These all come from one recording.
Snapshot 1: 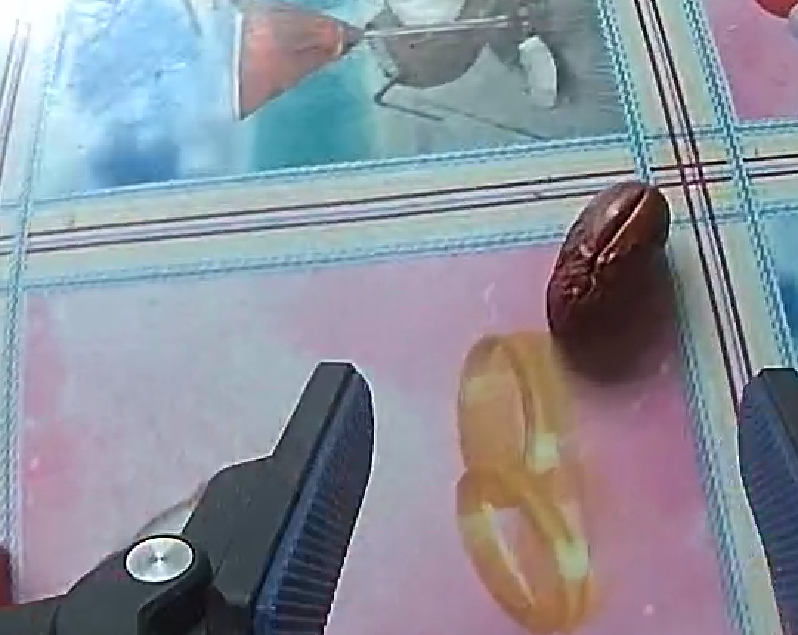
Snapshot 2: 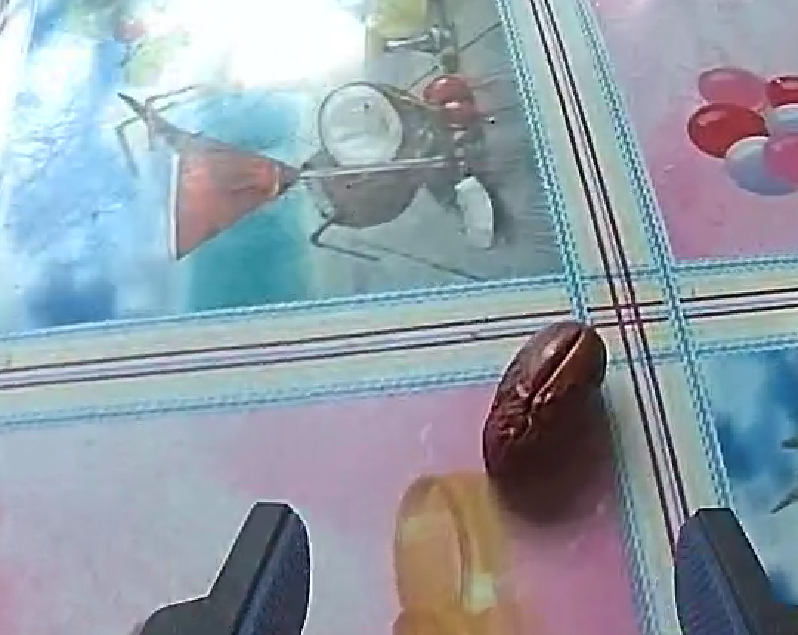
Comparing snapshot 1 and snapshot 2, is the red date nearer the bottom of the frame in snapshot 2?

yes

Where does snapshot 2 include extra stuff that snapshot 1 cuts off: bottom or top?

top

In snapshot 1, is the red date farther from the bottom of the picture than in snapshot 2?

yes

